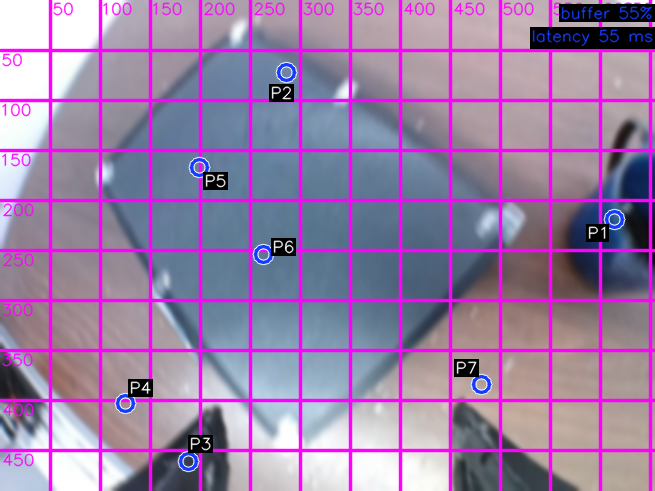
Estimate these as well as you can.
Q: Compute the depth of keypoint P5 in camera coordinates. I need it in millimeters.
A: 246 mm
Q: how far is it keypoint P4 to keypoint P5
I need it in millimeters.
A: 252 mm
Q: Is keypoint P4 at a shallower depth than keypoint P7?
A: no
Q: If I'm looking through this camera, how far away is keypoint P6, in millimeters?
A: 219 mm
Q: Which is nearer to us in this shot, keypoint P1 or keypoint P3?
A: keypoint P3
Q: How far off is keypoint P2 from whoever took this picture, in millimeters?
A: 248 mm
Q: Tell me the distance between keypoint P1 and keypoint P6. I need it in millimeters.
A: 219 mm
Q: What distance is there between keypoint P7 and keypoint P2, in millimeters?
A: 280 mm
